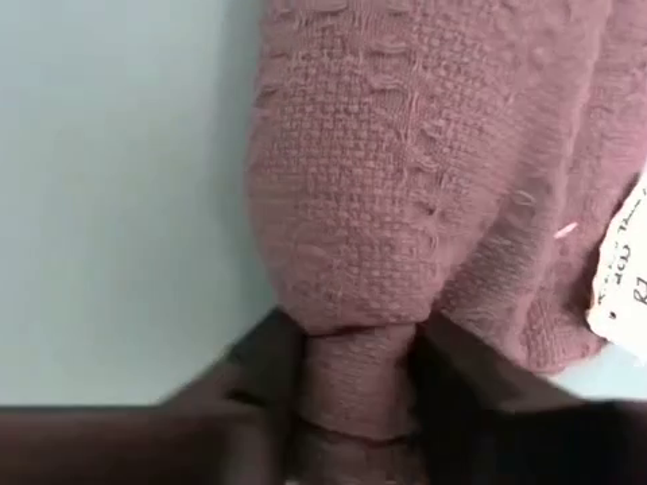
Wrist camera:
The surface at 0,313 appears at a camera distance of 8.5 cm.
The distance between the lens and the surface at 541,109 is 9.9 cm.
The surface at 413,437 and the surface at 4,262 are 8.8 cm apart.
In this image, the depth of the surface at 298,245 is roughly 8.4 cm.
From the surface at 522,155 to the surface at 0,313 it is 11.7 cm.
